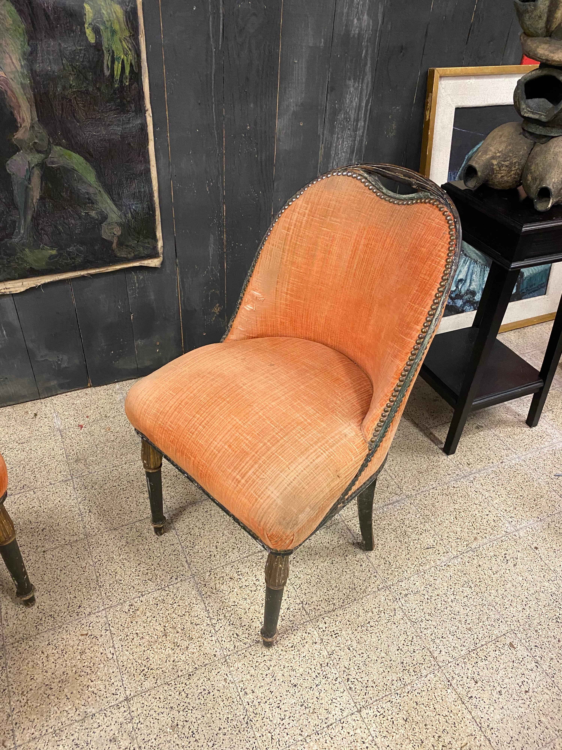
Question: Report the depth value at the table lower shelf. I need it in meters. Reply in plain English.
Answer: The depth is 2.04 m.

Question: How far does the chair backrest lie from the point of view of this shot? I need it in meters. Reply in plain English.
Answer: It's about 1.52 m away.

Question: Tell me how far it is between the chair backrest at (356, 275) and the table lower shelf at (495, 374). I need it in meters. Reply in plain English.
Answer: ~0.68 m

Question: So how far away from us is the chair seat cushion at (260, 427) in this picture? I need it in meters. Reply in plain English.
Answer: I'd say 1.42 m.

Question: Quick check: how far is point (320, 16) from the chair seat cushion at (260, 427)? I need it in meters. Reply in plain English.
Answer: 0.97 m

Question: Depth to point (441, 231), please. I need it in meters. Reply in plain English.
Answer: Looks like 1.39 m.

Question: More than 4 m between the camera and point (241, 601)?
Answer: No

